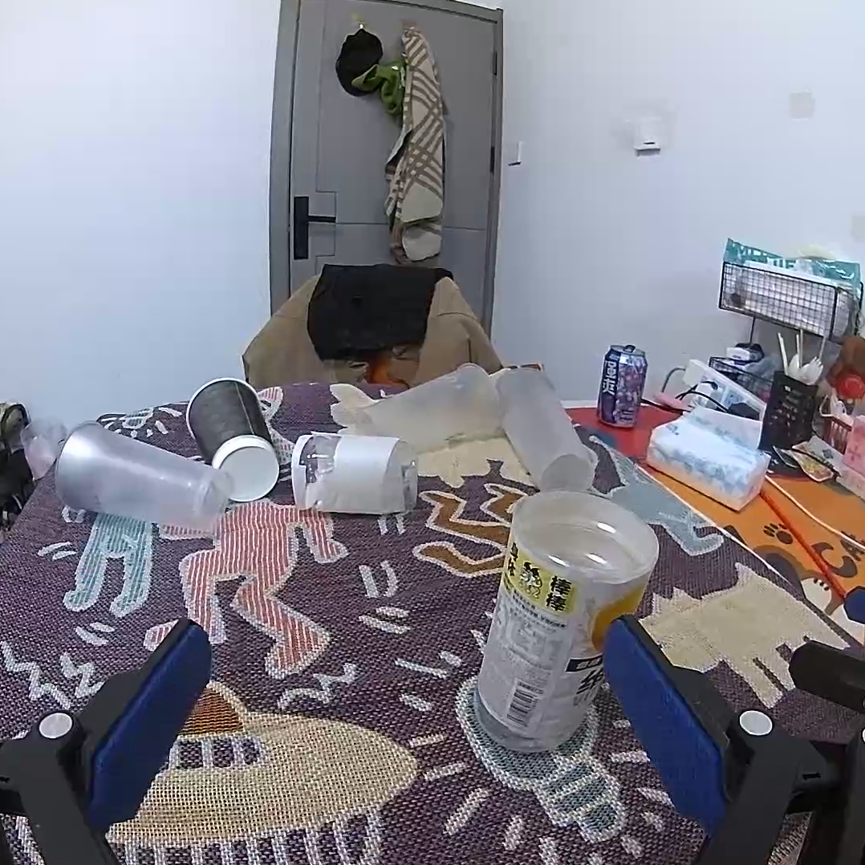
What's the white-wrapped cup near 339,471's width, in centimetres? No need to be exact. 7
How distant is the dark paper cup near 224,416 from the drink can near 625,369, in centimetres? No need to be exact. 52
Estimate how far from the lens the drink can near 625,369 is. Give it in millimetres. 632
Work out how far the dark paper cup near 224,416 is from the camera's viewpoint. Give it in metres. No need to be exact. 0.46
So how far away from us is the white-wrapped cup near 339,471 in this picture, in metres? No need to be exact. 0.41
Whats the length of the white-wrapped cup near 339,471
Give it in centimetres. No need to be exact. 11
